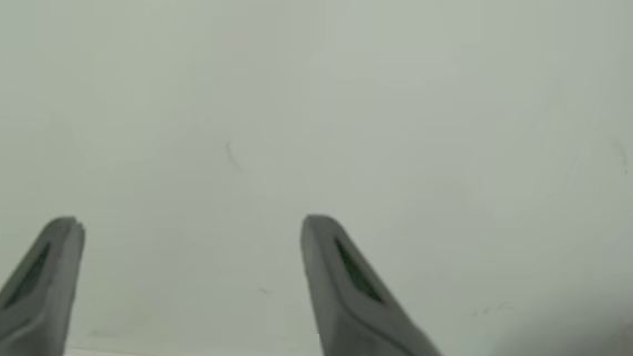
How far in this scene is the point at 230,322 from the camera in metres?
0.687

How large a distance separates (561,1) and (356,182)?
0.873ft

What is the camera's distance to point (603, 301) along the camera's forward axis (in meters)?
0.792

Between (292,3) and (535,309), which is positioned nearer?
(292,3)

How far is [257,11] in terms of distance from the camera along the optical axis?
0.531 metres

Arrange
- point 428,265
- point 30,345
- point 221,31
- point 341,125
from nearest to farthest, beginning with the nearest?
point 30,345 < point 221,31 < point 341,125 < point 428,265

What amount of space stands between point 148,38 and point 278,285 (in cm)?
33.9

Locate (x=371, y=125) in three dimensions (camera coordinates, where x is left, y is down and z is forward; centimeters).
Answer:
(-5.5, -5.6, 61.1)

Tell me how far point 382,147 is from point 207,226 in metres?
0.214

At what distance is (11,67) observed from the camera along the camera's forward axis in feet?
1.615

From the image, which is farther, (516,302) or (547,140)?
(516,302)

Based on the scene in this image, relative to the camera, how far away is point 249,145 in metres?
0.588

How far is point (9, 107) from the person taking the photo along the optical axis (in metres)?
0.507

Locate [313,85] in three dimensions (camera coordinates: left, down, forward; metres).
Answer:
(0.005, -0.096, 0.577)

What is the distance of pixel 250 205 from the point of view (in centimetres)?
62.0

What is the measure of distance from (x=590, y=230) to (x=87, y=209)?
1.966 feet

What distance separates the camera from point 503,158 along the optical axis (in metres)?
0.663

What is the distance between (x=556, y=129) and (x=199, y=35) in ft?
1.321

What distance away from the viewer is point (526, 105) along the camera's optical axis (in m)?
0.641

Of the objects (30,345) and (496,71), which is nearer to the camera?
(30,345)

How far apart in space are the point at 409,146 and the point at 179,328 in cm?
35.9

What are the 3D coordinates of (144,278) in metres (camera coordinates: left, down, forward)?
(0.208, 0.123, 0.631)

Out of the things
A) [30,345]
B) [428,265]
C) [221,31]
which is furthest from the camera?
[428,265]
